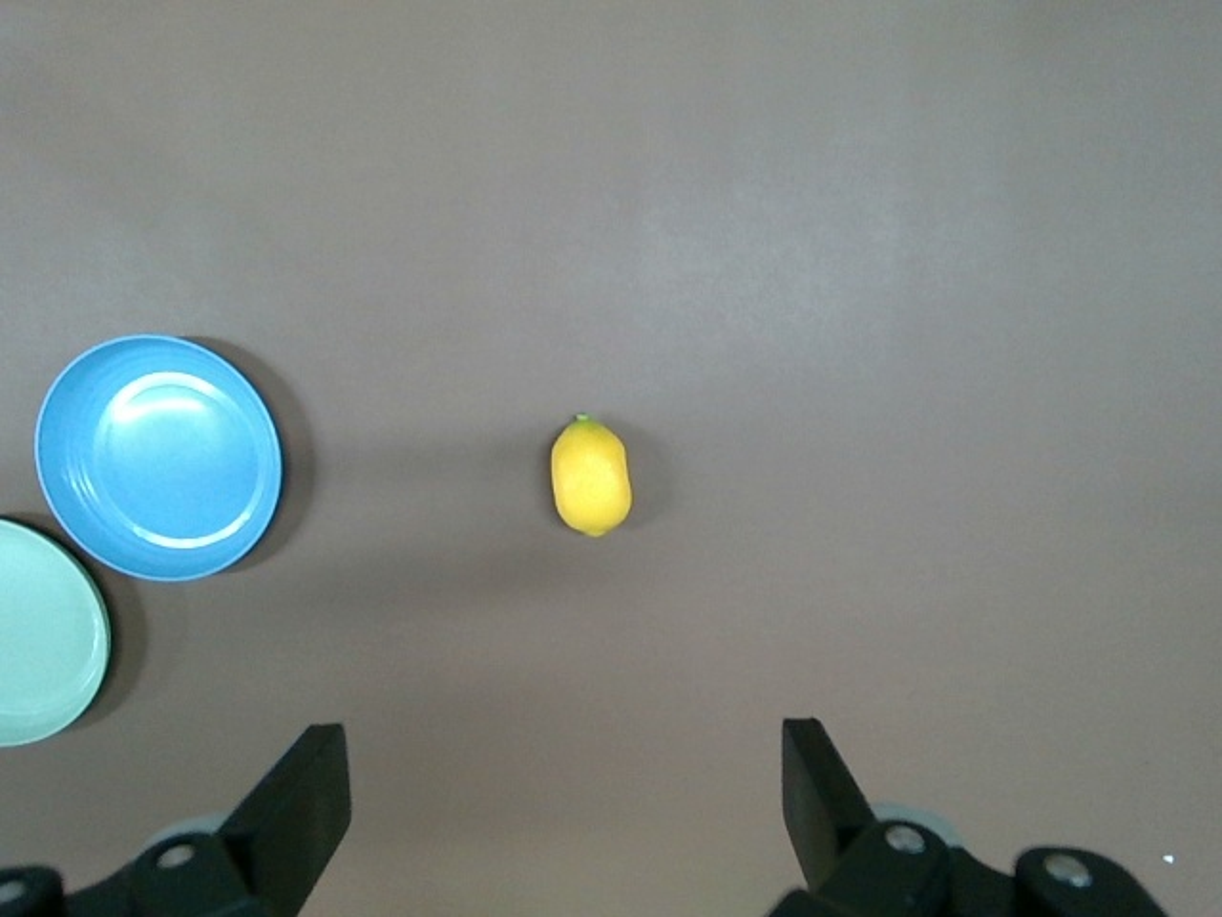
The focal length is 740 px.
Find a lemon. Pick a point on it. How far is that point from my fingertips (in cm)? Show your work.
Where the fingertips would meet: pixel (566, 730), depth: about 16.4 cm
Lemon: pixel (592, 486), depth: about 54.0 cm
Forward = object depth - fingertip depth = 54.0 - 16.4 = 37.6 cm
Right of the fingertips: about -0.6 cm
Down from the fingertips: about -4.2 cm
Total distance = sqrt(forward^2 + right^2 + down^2) = sqrt(37.6^2 + (-0.6)^2 + (-4.2)^2) = 37.8 cm
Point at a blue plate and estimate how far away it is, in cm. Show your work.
Pixel: (155, 440)
Edge pixels: (37, 457), (279, 457)
Size in pixels = 279 - 37 = 242 px
True size: about 19.2 cm
Depth = focal length * true size / size in pixels = 740 * 19.2 / 242 = 58.7 cm
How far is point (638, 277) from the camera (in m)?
0.572
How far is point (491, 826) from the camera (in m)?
0.649
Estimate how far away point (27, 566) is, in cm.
60.9
